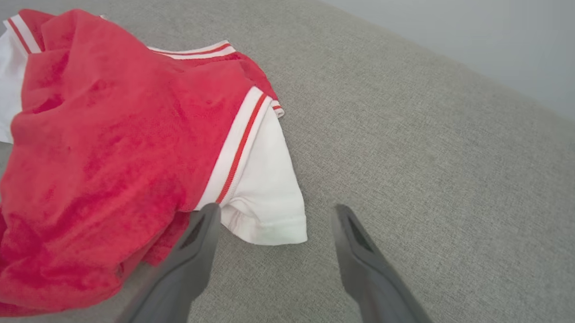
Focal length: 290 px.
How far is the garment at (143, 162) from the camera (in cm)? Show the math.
Actual size ≈ 17.4 cm
Edge pixels: (8, 162), (290, 162)
Size in the image = 290 − 8 = 282 px
Depth = focal length × actual size ÷ size in the image = 290 × 17.4 ÷ 282 = 17.9 cm
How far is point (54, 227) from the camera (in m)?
0.15
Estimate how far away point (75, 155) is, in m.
0.16
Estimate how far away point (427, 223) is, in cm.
20.7
